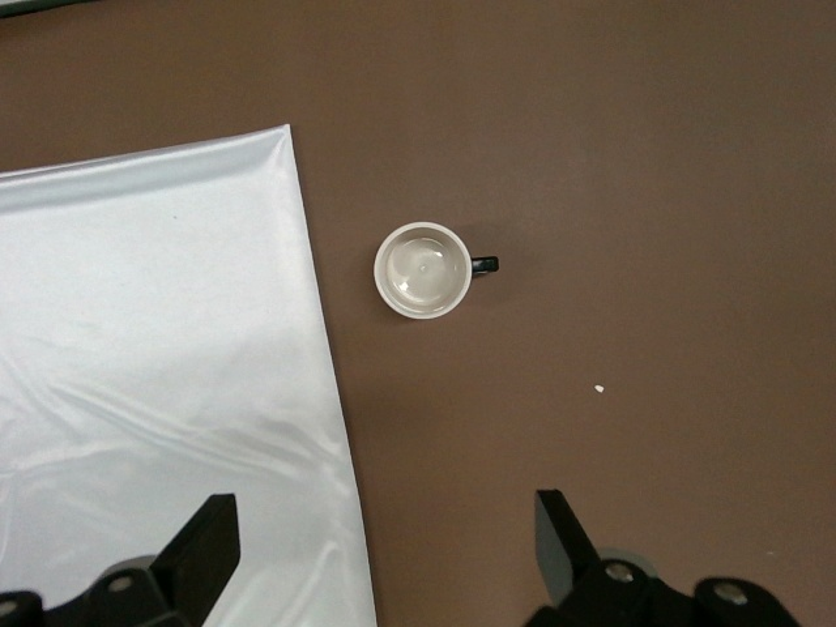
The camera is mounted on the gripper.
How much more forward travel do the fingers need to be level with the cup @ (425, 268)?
42 centimeters

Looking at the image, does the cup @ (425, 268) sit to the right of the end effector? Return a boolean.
true

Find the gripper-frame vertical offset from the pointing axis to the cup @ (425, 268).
up: 6 centimeters

